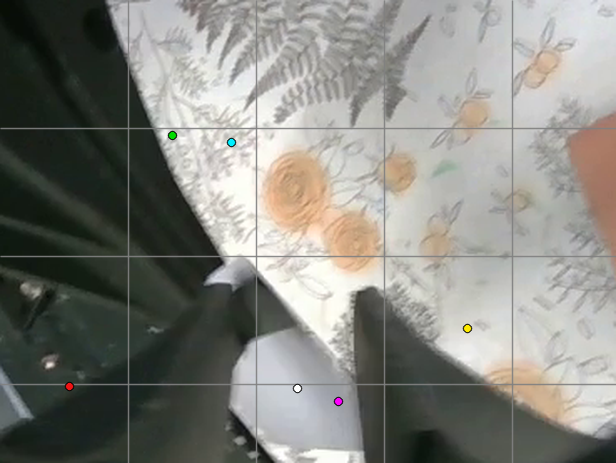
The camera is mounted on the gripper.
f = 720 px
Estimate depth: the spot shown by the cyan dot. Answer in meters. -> 0.388
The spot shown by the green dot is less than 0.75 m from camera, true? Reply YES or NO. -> YES
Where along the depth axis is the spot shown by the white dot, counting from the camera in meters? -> 0.175
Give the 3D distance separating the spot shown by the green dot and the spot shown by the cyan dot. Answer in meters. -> 0.044
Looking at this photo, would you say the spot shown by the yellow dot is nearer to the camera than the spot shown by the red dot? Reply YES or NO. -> YES
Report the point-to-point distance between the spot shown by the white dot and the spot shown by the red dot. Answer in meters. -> 0.321
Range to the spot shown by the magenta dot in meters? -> 0.170
